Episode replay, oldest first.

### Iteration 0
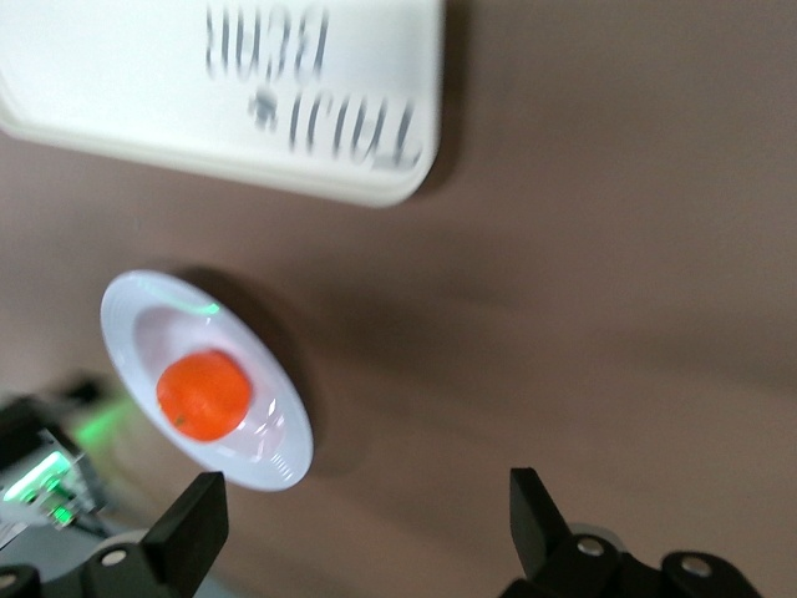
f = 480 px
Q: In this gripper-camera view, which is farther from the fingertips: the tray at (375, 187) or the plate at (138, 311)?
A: the plate

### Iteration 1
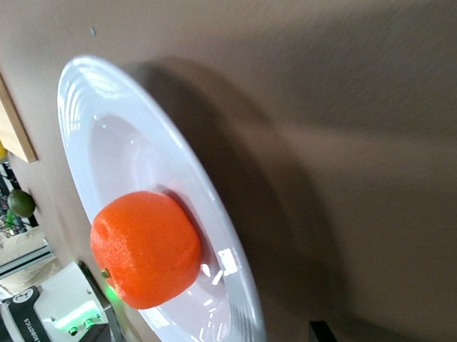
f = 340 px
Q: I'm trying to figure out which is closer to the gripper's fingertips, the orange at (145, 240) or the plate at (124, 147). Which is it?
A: the orange
